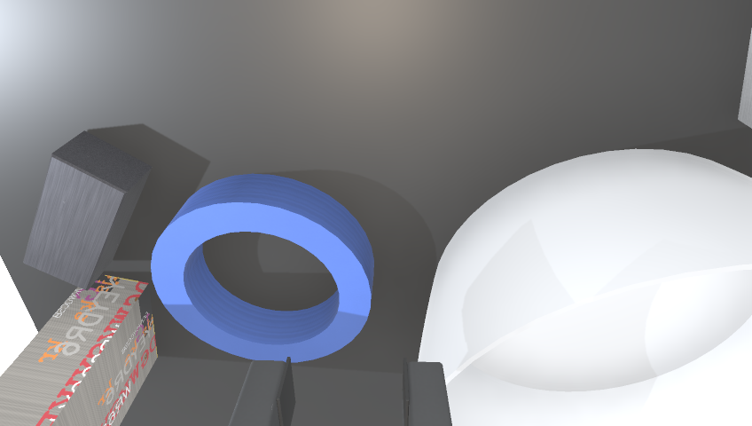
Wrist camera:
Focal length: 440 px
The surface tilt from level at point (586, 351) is 0°.
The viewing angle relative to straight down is 35°.
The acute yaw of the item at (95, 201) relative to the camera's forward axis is 29°.
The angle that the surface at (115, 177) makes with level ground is 90°.
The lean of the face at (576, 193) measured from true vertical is 10°.
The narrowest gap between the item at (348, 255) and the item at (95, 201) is 1.9 centimeters.
